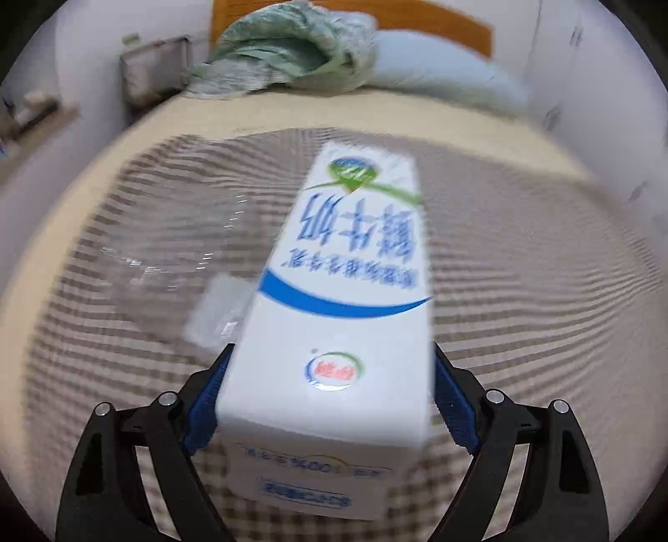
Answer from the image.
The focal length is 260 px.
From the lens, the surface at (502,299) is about 17.4 centimeters away.
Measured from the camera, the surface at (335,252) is 10.4 centimeters away.
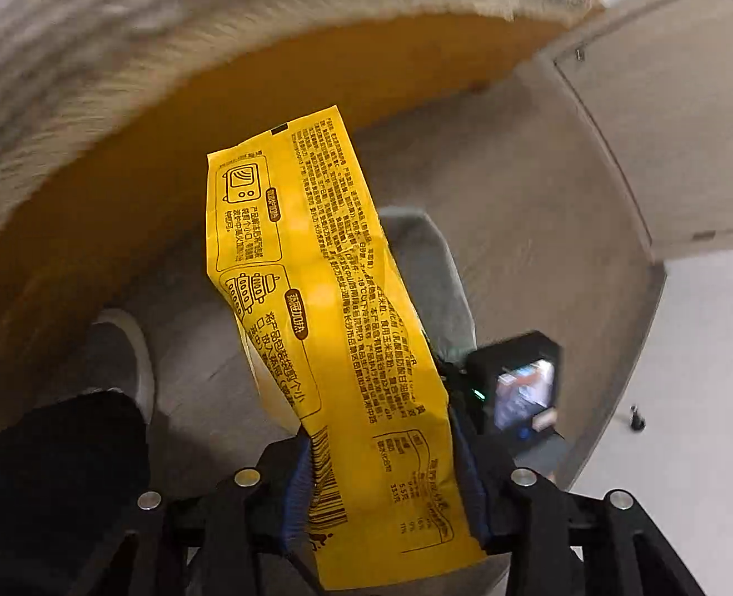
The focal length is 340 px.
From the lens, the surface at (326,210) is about 11.4 centimeters away.
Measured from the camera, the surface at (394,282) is 10.4 centimeters away.
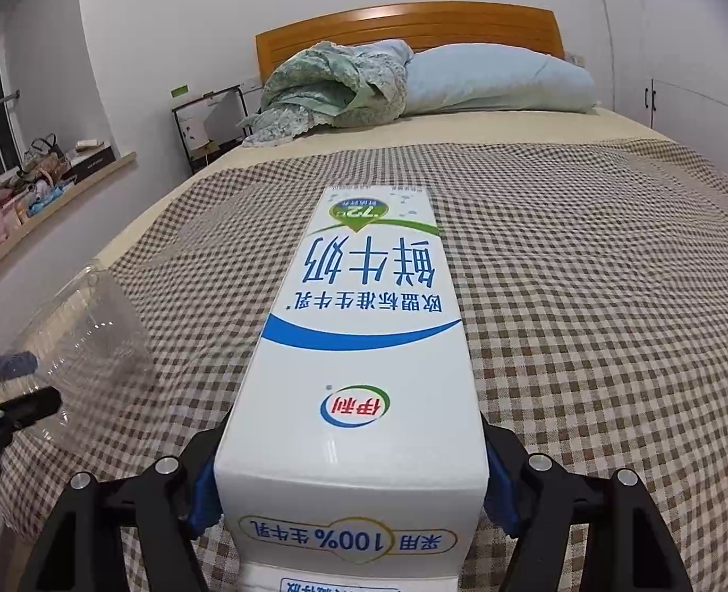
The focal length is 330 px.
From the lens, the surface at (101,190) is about 107.2 centimeters away.
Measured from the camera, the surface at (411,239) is 16.8 centimeters away.
